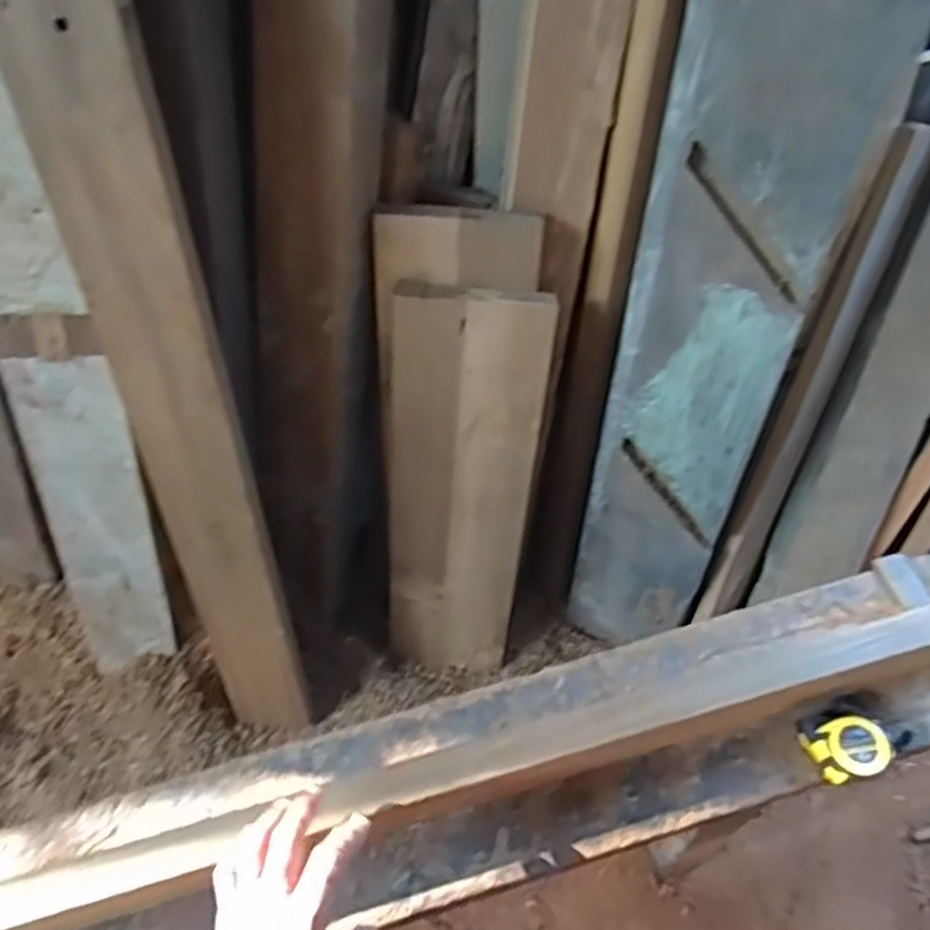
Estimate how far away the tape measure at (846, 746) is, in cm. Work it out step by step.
Opposite edges: (801, 746), (894, 746)
Physical size ≈ 9.4 cm
Size in pixels = 894 - 801 = 93 px
Focal length ≈ 760 px
Distance = focal length × physical size / size in pixels = 760 × 9.4 / 93 = 76.8 cm
